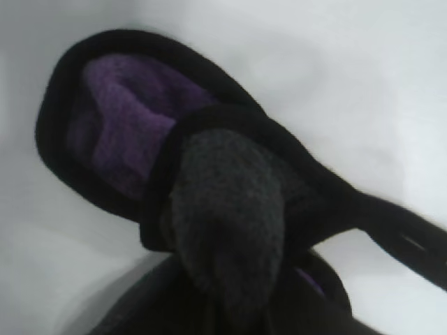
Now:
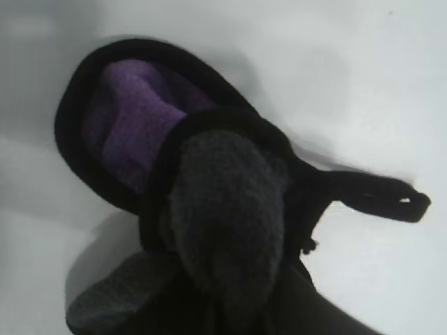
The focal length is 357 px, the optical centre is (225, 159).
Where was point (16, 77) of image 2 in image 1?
out of view
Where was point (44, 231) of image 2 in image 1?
out of view
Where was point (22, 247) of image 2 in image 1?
out of view
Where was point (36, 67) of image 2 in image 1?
out of view
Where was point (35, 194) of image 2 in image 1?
out of view
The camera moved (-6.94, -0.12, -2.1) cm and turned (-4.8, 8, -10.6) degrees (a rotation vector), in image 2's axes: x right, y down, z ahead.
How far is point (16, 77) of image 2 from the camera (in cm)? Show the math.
Same point in image 1: out of view, so can't triangulate
Depth by eye ≈ 15.2 cm
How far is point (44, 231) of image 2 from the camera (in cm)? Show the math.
Same point in image 1: out of view, so can't triangulate
Depth by eye ≈ 16.6 cm
